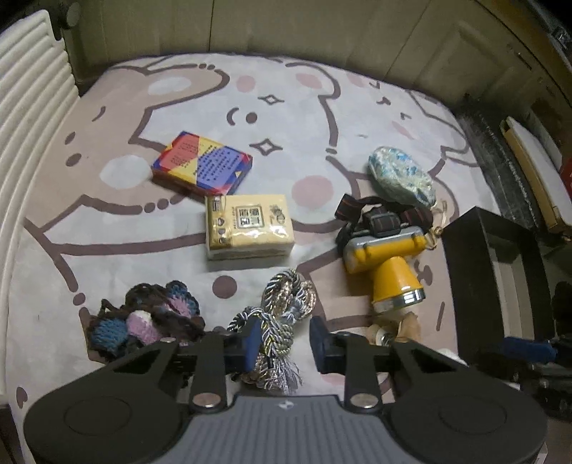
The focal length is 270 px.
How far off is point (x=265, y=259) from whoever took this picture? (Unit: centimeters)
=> ~26.0 cm.
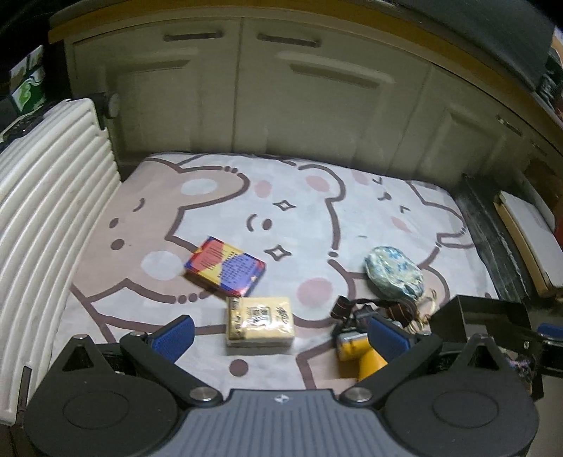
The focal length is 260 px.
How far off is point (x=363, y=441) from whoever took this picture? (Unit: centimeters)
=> ~4.6 cm.
